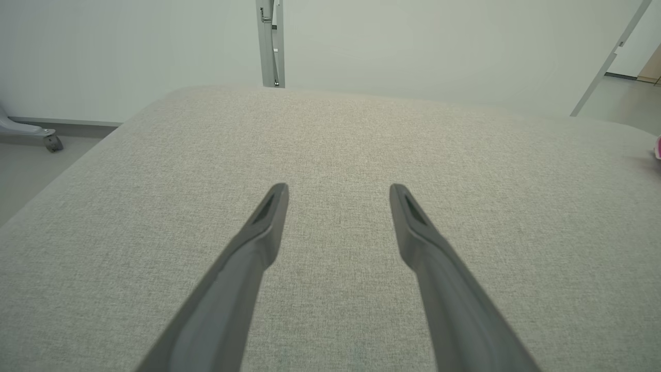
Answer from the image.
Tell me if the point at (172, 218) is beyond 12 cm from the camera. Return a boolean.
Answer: true
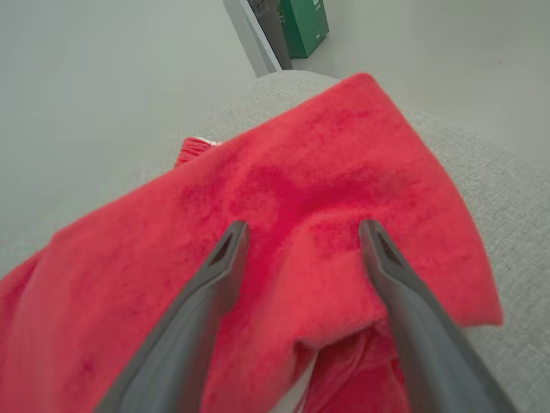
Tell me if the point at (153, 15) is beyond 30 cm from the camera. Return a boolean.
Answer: true
